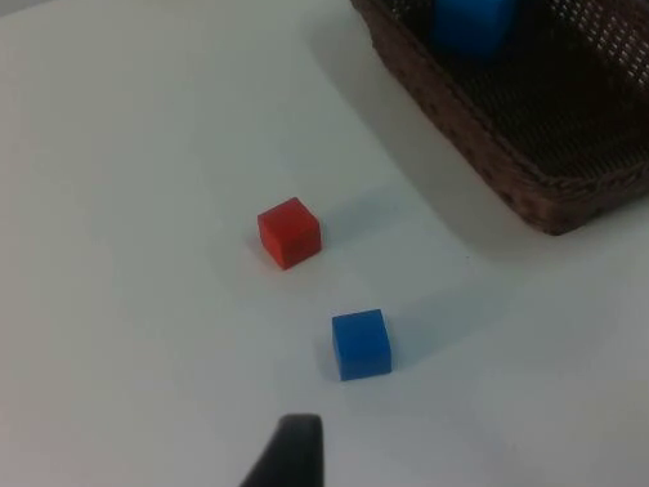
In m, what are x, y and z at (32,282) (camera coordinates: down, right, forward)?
(0.025, -0.183, 0.503)

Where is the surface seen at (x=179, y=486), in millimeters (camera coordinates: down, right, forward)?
(125, -75, 411)

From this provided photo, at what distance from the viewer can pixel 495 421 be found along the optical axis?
42.8 cm

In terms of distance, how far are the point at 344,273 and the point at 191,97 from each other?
214mm

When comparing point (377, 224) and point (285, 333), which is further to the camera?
point (377, 224)

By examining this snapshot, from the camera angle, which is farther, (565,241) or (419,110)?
(419,110)

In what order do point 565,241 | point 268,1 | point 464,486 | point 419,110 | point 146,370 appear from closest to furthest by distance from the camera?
1. point 464,486
2. point 146,370
3. point 565,241
4. point 419,110
5. point 268,1

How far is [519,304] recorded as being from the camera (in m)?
0.479

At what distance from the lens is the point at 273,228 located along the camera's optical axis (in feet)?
1.602

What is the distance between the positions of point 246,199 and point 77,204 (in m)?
0.115

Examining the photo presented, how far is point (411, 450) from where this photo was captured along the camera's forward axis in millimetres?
419

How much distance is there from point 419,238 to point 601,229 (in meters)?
0.120

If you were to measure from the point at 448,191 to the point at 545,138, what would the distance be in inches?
3.21

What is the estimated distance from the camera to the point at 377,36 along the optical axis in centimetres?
57.9

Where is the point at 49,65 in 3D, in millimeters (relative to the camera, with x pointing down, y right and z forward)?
(-144, -222, 651)

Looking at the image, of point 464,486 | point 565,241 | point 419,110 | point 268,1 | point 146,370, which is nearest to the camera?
point 464,486

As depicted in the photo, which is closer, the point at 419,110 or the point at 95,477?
the point at 95,477

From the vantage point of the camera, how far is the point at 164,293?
49.4cm

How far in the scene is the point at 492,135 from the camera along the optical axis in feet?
1.567

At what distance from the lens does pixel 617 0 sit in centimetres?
58.4

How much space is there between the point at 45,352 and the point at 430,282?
234mm

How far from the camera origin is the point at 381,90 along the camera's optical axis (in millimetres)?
618

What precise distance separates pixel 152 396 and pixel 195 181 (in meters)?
0.171
